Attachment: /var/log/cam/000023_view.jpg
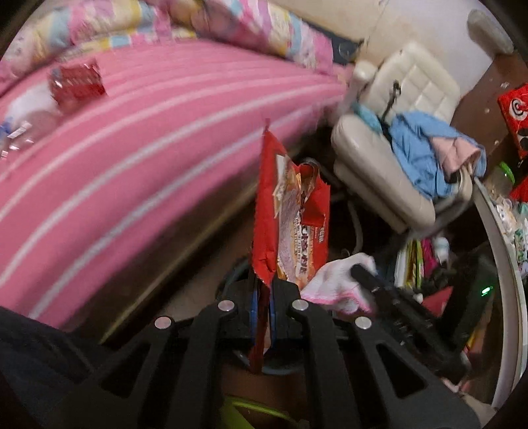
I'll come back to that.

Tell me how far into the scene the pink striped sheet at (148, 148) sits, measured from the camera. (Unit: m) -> About 0.224 m
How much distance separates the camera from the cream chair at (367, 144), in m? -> About 0.560 m
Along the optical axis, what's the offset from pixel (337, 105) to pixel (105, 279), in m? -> About -0.543 m
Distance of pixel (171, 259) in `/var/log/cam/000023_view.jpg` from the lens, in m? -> About 0.350 m
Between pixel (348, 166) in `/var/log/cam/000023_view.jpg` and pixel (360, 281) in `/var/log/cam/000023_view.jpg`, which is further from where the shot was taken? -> Pixel (348, 166) in `/var/log/cam/000023_view.jpg`
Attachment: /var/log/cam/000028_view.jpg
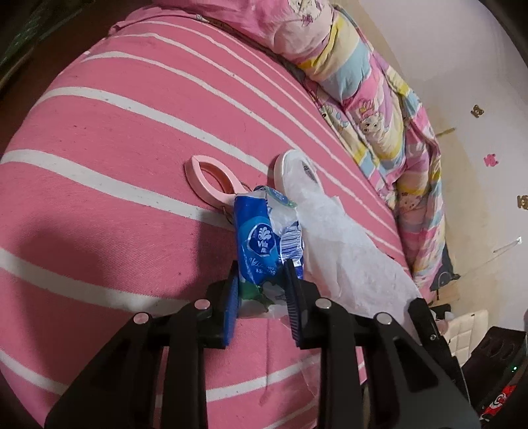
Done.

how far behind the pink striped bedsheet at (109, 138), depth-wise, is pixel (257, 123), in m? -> About 0.117 m
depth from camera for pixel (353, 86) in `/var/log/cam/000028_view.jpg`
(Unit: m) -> About 0.358 m
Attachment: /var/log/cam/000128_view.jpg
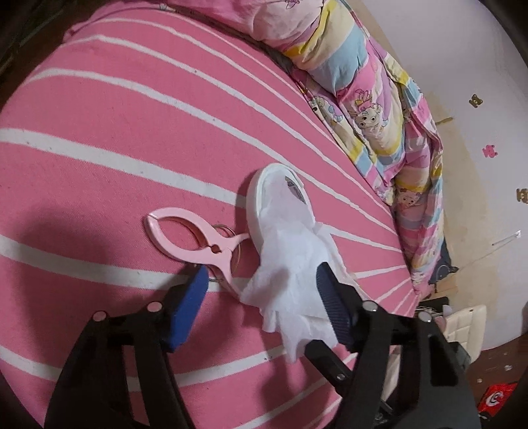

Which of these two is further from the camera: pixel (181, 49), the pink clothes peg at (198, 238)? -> Pixel (181, 49)
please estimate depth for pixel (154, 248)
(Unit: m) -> About 0.108 m
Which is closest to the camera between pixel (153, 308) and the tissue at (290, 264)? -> Pixel (153, 308)
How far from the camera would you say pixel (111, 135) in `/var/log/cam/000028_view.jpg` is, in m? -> About 0.102 m
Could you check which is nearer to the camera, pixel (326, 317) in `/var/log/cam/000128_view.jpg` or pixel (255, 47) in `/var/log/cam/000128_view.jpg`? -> Pixel (326, 317) in `/var/log/cam/000128_view.jpg`
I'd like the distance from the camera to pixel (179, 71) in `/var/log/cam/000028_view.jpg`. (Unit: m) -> About 0.155 m
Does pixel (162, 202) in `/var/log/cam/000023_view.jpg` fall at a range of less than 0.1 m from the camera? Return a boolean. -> False
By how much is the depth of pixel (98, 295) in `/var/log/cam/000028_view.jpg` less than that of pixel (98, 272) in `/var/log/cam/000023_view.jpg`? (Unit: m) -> 0.093 m
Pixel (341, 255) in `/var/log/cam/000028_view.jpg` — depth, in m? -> About 0.145 m
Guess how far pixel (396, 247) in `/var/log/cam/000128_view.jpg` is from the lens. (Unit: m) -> About 0.613 m
